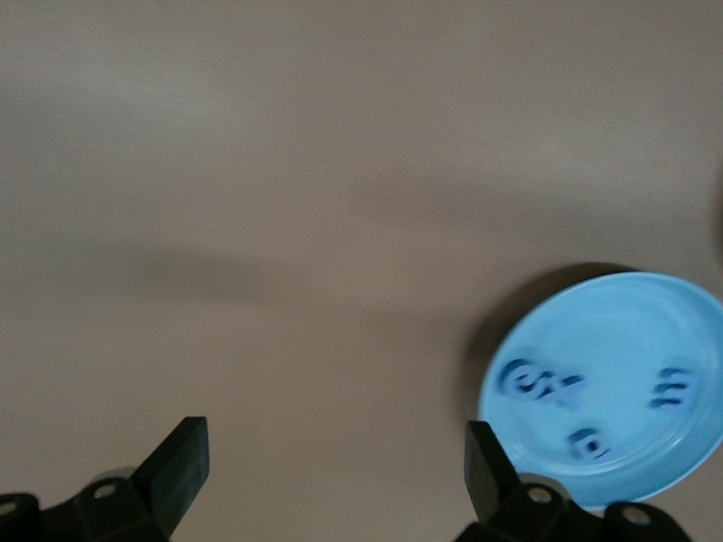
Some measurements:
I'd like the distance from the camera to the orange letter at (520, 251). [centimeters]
The camera can't see the orange letter from here.
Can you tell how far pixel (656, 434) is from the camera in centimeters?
35.4 centimeters
